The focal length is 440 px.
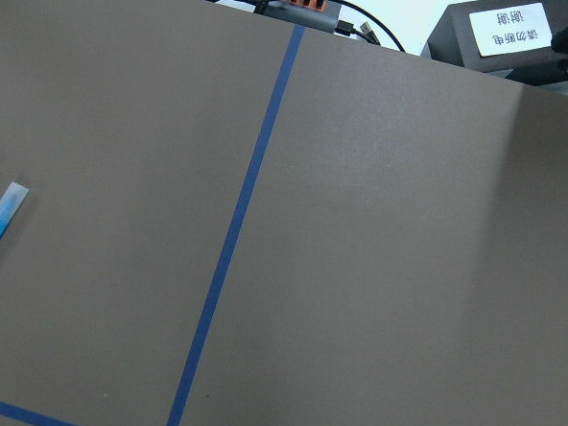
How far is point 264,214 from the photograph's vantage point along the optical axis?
15.44 inches

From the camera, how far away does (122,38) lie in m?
0.417

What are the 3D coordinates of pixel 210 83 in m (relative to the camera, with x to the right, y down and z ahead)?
(-0.068, -0.120, 0.411)

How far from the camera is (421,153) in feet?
1.318

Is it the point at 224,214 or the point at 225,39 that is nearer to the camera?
the point at 224,214

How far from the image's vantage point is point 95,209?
0.392 metres

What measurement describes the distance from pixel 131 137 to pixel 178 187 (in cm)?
6.4

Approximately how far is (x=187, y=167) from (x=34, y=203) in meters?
0.140

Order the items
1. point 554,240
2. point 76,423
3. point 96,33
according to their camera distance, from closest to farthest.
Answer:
point 76,423
point 554,240
point 96,33

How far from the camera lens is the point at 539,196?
0.396m

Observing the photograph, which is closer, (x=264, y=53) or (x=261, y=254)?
(x=261, y=254)

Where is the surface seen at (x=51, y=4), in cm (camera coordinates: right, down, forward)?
(-22.4, -20.1, 42.2)

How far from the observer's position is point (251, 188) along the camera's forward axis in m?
0.396

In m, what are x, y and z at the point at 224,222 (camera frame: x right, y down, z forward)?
(-0.052, 0.008, 0.391)

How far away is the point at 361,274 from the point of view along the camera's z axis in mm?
384

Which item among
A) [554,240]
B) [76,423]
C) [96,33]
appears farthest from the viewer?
[96,33]

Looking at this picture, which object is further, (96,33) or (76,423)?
(96,33)

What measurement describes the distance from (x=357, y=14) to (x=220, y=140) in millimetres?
255

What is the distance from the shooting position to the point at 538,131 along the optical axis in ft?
1.329

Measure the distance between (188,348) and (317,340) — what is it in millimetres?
109

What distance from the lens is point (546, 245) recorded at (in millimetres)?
389

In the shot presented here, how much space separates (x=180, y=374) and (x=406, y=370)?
0.620ft

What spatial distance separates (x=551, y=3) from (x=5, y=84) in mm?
551
